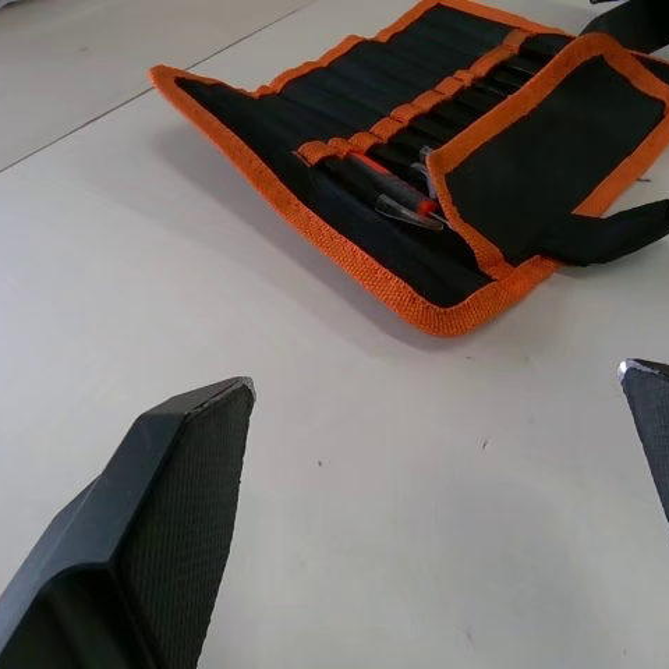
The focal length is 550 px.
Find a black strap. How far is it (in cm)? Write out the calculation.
Location: (619, 229)
Endpoints: (607, 216), (614, 259)
Apparent size = sqrt((614 - 607)**2 + (259 - 216)**2) = 44 px
Actual size ~ 1.6 cm
Depth = focal length * actual size / apparent size = 550 * 1.6 / 44 = 20.0 cm
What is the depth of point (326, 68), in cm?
27.1
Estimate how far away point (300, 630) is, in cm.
11.7
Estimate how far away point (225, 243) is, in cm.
19.3
